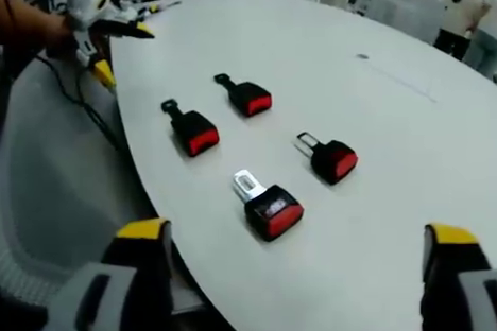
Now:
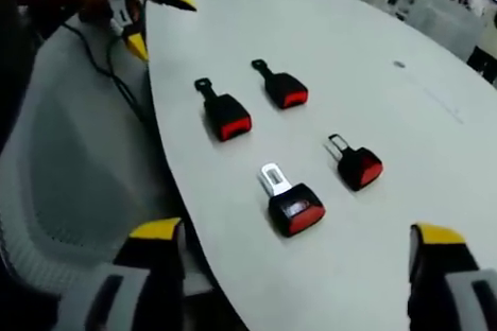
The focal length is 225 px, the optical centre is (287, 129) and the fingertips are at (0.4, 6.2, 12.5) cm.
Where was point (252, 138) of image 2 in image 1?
[221, 149]
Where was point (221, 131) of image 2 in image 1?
[190, 146]
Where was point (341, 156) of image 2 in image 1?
[312, 152]
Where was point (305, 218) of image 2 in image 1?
[283, 219]
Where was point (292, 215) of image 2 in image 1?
[269, 217]
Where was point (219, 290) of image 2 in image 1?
[210, 304]
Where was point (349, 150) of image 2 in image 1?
[320, 145]
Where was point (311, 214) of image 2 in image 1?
[289, 215]
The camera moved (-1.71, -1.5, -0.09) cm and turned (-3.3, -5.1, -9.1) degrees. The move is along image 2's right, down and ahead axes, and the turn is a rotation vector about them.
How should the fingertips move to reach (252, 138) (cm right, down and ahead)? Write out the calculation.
Match in image 1: (221, 149)
Lens distortion: too large to triangulate
Estimated depth ~ 30.6 cm
Right of the camera = (x - centre x) * depth / focal length = (252 - 287) * 30.6 / 225 = -4.8 cm
Down from the camera = (y - centre y) * depth / focal length = (138 - 129) * 30.6 / 225 = 1.2 cm
From the fingertips = (right, down, depth) - fingertips = (-4.8, 1.2, 30.6) - (0.4, 6.2, 12.5) = (-5.2, -5.0, 18.1) cm
Between the fingers? no
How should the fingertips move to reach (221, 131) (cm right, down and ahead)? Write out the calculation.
Match in image 1: (190, 146)
Lens distortion: small
With the camera's turn undone = (190, 146) rotated by (3.3, 5.1, 9.1) degrees = (213, 119)
Disparity in y = 119 - 131 = -12 px
Pixels from centre = 119 - 129 = -10 px
Depth = (focal length * move down - pixels from centre * move ahead) / disparity = (225 * (-1.5) - (-10) * (-0.09)) / (-12) = (-337.5 - 0.9) / (-12) = -338.4 / (-12) = 28.2 cm
Right of the camera ~ -8.5 cm
Down from the camera ~ 0.3 cm
From the fingertips = (right, down, depth) - fingertips = (-8.5, 0.3, 28.2) - (0.4, 6.2, 12.5) = (-8.9, -5.9, 15.7) cm
Between the fingers? no
